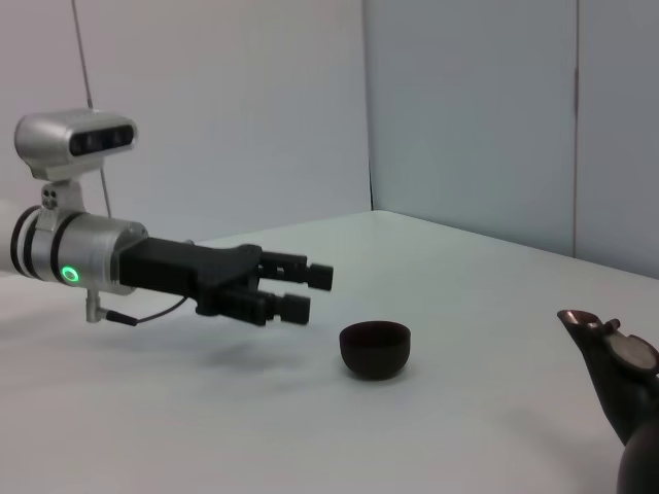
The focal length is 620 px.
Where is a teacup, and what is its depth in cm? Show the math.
Pixel: (376, 348)
Opposite edges: (340, 350), (409, 350)
Size in pixels = 409 - 340 = 69 px
Real size: about 4.8 cm
Distance from the camera = focal length * real size / size in pixels = 620 * 4.8 / 69 = 43.1 cm
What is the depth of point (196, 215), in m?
0.863
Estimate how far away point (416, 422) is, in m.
0.381
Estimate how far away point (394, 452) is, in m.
0.353
